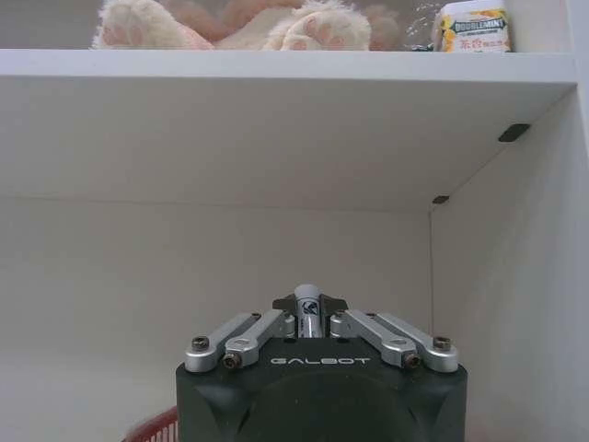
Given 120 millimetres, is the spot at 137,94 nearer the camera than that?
No.
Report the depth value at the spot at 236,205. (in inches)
Roughly 16.3 inches.
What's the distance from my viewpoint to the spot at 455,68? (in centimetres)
About 18.3 centimetres.
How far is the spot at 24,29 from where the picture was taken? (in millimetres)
Looks like 506 millimetres.
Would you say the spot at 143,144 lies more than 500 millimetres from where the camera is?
No.
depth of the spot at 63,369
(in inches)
15.2 inches from the camera.
